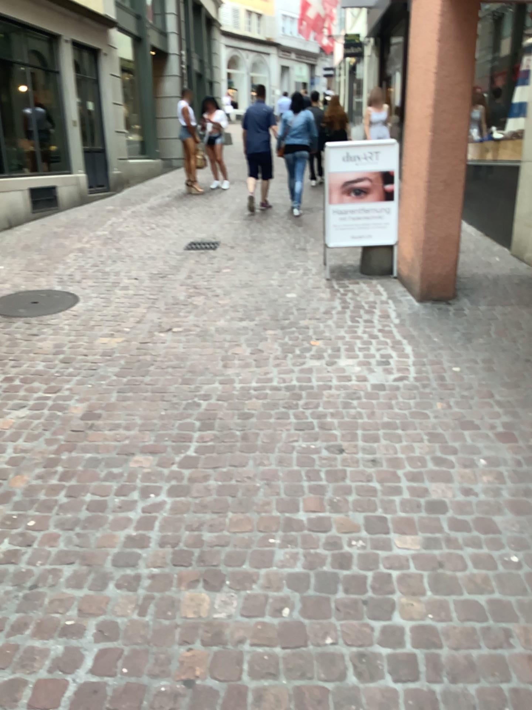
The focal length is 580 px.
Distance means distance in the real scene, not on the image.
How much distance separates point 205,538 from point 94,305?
3.03 m

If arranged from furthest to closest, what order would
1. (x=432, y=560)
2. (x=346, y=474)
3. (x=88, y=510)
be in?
(x=346, y=474) → (x=88, y=510) → (x=432, y=560)

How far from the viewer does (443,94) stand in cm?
416

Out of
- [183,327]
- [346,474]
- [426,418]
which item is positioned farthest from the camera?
[183,327]

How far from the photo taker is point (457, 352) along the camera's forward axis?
143 inches

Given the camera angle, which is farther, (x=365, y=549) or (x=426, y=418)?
(x=426, y=418)

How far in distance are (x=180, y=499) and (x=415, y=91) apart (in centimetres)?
345

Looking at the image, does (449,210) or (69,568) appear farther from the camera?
(449,210)

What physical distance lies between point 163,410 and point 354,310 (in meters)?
1.88

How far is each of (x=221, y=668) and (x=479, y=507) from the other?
3.93 ft

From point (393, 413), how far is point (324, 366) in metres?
0.66

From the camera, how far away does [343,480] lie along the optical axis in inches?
99.5

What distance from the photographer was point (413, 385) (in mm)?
3275

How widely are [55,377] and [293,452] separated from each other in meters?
1.68

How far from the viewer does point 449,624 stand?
5.97 ft

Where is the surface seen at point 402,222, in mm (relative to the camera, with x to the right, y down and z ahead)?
(1109, -1014, 4719)

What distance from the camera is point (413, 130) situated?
441 cm

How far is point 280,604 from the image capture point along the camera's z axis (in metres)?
1.92

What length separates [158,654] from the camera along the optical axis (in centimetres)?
176

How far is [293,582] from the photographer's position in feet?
6.59

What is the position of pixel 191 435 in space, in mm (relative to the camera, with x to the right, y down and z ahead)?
(-367, 439, 2902)

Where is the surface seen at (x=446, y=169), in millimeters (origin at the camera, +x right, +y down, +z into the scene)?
(1338, -1312, 4301)

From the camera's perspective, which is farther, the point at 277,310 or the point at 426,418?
the point at 277,310
